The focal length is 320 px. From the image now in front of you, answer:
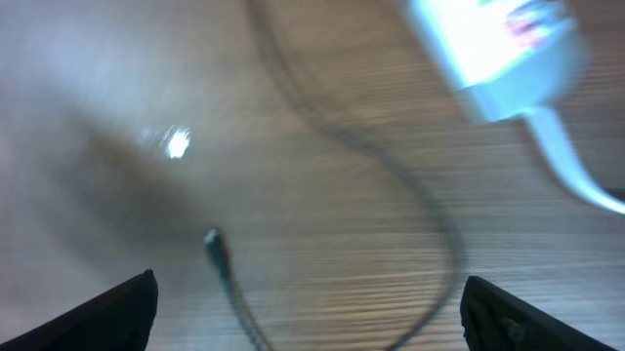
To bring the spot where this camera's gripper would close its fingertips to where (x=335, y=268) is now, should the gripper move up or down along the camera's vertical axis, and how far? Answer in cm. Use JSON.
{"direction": "down", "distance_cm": 3.9}

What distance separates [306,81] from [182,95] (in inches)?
3.76

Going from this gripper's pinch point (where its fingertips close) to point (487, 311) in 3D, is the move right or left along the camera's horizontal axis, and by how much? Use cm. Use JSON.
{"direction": "right", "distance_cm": 4.7}

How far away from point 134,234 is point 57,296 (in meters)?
0.096

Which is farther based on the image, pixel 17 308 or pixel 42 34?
pixel 17 308

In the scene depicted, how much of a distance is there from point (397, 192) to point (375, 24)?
12.2cm

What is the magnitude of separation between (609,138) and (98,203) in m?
0.390

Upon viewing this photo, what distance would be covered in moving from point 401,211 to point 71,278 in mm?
283

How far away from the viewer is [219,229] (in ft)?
0.831

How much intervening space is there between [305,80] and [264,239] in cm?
12.6

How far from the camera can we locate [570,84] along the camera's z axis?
0.716 ft

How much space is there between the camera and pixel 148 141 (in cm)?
24.8

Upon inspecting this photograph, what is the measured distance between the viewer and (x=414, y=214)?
0.784ft

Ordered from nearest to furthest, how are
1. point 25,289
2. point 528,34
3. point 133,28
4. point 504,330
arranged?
point 504,330 → point 528,34 → point 133,28 → point 25,289

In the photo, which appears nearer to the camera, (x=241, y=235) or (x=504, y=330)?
(x=504, y=330)

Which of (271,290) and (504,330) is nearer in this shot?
(504,330)

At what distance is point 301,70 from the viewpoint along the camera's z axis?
0.760 feet

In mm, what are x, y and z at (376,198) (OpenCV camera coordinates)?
(51, 18, 240)

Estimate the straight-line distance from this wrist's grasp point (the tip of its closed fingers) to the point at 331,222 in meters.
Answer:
0.151

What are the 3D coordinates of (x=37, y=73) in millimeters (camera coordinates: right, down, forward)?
(-215, -80, 248)

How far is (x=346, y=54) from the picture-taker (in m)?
0.227

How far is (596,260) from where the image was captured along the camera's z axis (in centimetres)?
23.3

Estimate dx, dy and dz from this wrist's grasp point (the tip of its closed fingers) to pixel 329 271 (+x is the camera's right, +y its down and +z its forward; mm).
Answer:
(16, 42, 156)

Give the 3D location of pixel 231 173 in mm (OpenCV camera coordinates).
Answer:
(-60, -1, 246)

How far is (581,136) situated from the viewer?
0.729 ft

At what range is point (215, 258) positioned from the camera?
257mm

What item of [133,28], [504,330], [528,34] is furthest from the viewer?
[133,28]
